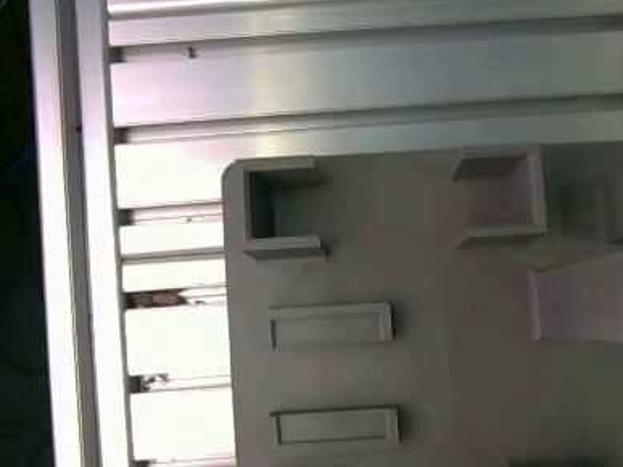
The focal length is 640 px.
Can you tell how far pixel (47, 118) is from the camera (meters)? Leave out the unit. 0.325
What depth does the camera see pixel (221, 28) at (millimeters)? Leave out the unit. 325
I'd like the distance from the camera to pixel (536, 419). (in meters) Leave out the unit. 0.281
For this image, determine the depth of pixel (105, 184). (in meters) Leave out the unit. 0.319
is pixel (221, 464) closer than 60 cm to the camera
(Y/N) Y
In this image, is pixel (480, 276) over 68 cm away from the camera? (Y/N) N
